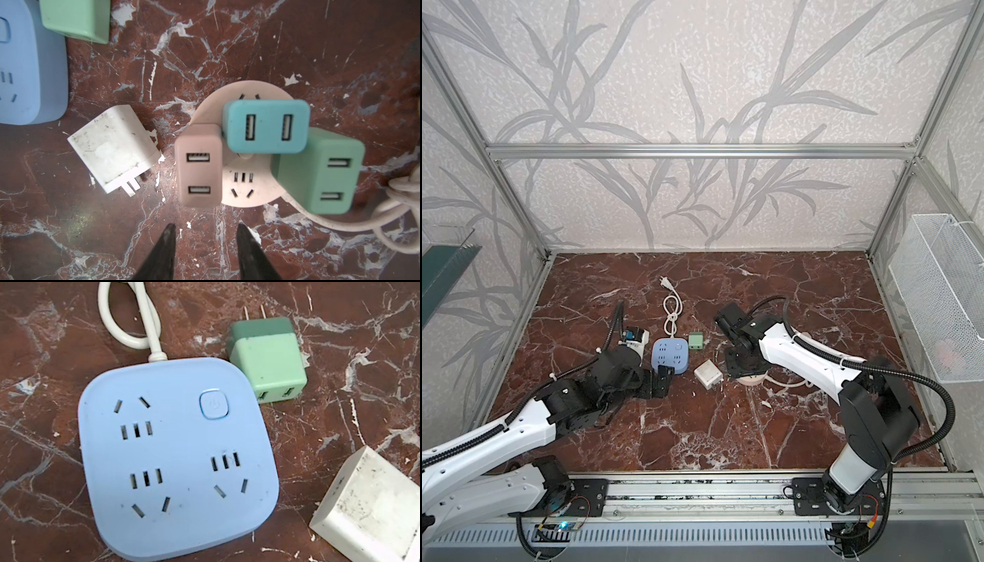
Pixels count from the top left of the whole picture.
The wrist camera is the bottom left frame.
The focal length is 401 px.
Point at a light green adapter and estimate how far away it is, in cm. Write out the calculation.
Location: (269, 359)
Endpoints: (236, 365), (301, 353)
Apparent span = sqrt((301 - 236)**2 + (365 - 353)**2) = 66 px
Real span ~ 4.3 cm
Depth = focal length * real span / apparent span = 401 * 4.3 / 66 = 26.1 cm
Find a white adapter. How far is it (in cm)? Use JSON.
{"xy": [376, 519], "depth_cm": 22.4}
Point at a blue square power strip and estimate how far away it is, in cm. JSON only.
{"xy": [176, 458], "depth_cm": 20.9}
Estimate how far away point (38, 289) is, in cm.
25.5
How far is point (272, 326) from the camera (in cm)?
25.6
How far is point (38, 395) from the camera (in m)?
0.234
